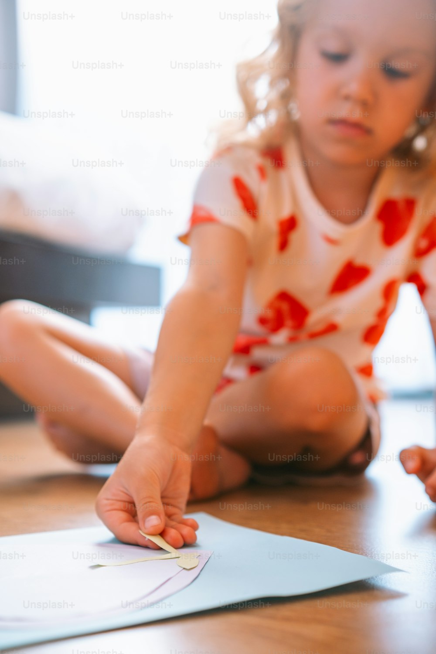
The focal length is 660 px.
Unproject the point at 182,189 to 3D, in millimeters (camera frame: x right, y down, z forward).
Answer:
(-125, -483, 2324)

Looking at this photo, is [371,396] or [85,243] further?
[85,243]

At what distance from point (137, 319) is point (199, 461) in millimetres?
1608

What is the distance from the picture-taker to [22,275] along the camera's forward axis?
54.1 inches

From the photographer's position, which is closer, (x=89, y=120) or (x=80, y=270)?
(x=80, y=270)

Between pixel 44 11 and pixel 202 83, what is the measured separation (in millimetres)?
795

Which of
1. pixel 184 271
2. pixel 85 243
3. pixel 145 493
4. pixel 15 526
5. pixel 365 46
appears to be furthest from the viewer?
pixel 184 271

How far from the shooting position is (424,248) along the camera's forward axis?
0.92m

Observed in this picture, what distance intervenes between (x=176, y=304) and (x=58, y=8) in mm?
2368

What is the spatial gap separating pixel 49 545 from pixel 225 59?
2.15 m

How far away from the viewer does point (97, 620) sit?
348mm

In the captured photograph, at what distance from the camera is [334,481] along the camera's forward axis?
86 centimetres

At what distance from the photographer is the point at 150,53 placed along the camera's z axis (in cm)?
240

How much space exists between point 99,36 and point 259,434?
7.04ft

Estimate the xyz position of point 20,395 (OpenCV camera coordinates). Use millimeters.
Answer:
(-259, 90, 867)

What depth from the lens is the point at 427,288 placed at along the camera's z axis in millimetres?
903

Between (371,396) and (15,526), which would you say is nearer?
(15,526)

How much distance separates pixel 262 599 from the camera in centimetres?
40

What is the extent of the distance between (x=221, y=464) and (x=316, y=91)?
0.46 m

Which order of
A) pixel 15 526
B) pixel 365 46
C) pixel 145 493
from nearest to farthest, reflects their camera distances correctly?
pixel 145 493, pixel 15 526, pixel 365 46

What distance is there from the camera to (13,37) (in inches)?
106

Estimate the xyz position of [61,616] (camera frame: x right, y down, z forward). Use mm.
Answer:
(-83, 153, 349)

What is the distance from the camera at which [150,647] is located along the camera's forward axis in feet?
1.07
